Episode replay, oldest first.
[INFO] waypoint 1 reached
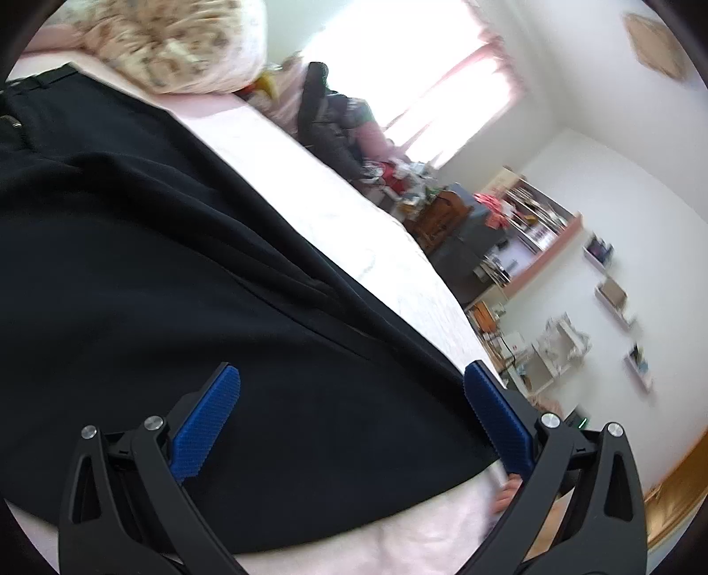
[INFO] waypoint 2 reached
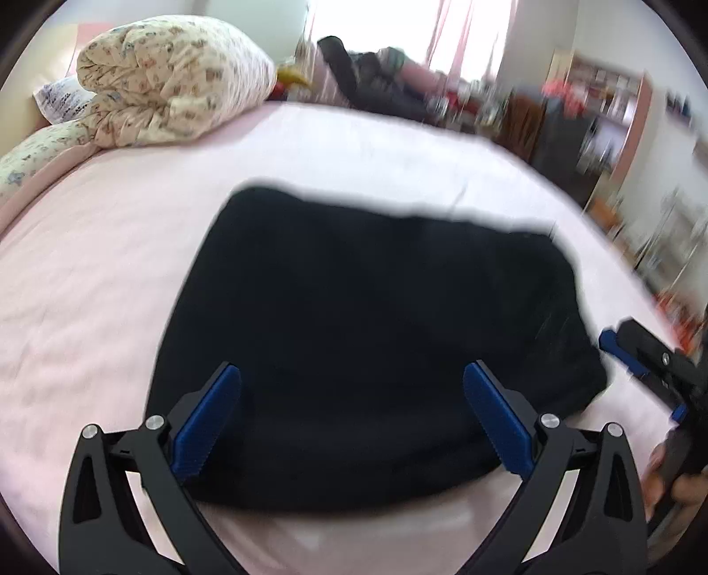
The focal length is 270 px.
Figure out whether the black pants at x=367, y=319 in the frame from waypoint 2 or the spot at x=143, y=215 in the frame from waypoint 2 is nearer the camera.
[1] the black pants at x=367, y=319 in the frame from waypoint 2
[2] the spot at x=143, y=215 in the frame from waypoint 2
[1]
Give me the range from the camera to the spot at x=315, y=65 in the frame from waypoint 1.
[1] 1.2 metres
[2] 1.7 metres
[1]
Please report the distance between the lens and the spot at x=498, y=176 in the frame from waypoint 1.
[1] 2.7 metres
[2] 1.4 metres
[1]
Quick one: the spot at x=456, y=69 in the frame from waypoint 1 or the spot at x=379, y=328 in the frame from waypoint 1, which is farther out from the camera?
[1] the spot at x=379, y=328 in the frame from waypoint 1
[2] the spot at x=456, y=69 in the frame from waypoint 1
[2]
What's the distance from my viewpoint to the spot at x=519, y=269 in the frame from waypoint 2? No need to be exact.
0.2 metres
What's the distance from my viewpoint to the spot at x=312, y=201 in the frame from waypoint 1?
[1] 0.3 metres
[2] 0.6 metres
[2]
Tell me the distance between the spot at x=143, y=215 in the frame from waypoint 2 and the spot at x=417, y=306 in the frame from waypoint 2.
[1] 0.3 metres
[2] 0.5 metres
[1]
